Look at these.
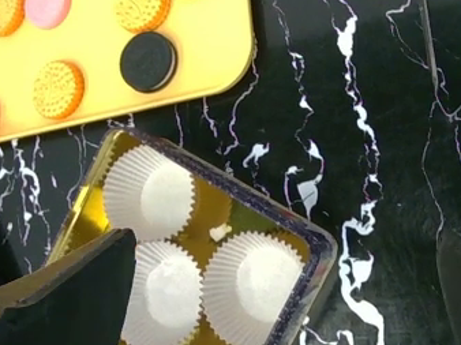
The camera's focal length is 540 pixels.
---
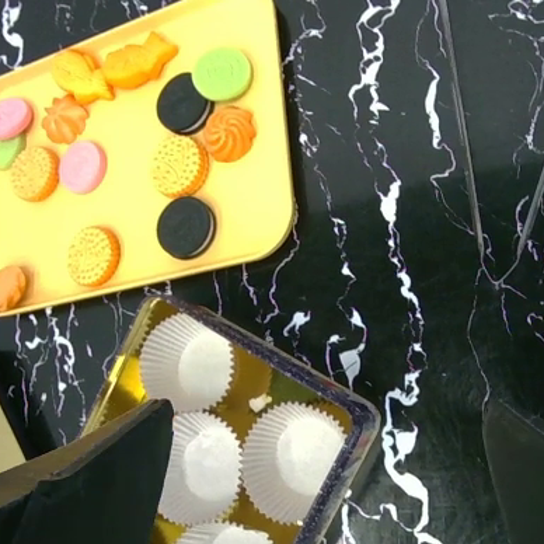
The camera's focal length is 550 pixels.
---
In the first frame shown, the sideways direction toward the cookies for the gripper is left.
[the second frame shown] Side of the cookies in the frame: left.
